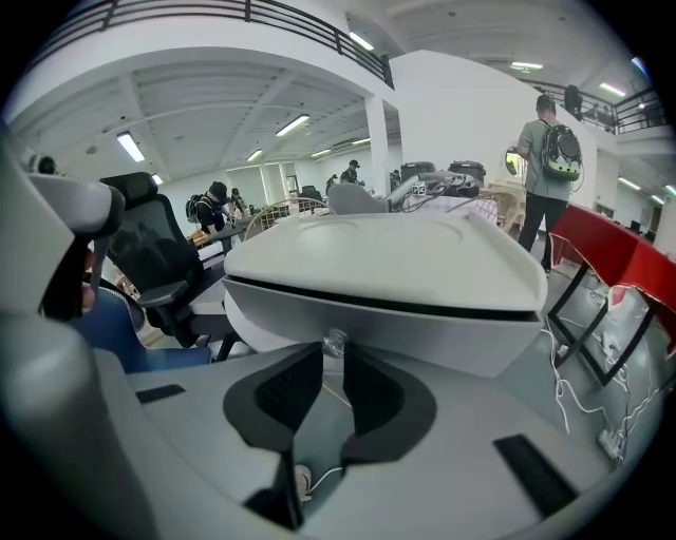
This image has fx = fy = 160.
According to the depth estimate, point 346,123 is 3.57 m from the camera.
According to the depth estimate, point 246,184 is 5.06 m from the camera.
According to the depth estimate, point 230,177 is 4.74 m from the camera.
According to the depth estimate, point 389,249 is 0.12 m from the camera.
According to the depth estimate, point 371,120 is 2.19 m from the camera.
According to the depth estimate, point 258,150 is 3.96 m from the camera.
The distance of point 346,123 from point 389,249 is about 5.30 m.
